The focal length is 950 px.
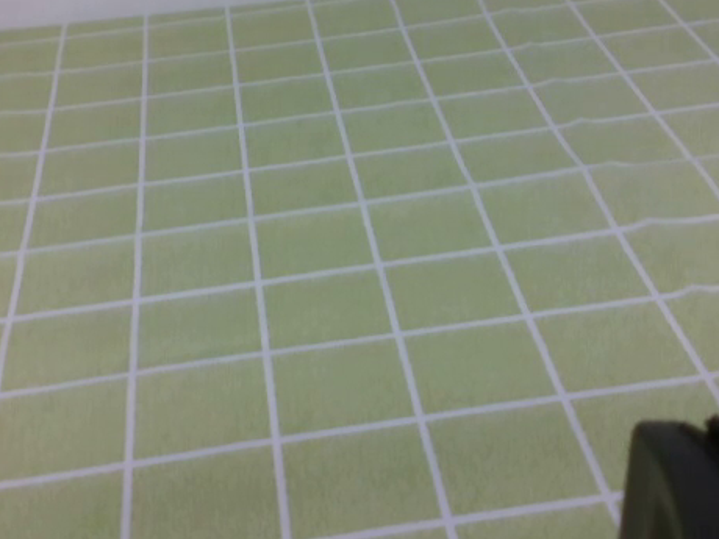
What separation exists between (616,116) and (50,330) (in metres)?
0.277

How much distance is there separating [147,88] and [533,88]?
0.203 m

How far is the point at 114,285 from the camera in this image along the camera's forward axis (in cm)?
38.4

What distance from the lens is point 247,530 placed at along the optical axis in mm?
291

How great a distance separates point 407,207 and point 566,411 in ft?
0.420

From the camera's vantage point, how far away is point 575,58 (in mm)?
505

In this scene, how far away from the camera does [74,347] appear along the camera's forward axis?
357 millimetres

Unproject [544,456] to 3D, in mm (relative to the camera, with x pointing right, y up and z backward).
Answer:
(59, -60, -308)

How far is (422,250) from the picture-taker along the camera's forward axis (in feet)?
1.279

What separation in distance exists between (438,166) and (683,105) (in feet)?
0.415

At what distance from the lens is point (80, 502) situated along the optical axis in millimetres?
302

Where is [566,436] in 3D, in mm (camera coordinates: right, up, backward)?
(67, -54, -314)

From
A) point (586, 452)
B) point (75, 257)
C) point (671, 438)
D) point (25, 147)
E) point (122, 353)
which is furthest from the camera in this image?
point (25, 147)

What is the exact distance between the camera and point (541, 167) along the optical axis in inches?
16.94

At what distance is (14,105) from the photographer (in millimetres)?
499

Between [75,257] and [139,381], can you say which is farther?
[75,257]

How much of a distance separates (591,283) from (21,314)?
223mm

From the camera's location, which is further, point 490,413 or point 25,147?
point 25,147

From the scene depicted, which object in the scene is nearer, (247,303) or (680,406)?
(680,406)

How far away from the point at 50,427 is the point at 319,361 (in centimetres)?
9.6

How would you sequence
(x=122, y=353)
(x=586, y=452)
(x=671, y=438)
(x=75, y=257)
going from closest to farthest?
(x=671, y=438), (x=586, y=452), (x=122, y=353), (x=75, y=257)

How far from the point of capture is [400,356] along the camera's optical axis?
34.4cm

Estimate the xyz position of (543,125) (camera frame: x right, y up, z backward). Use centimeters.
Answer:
(8.8, 6.9, -45.7)
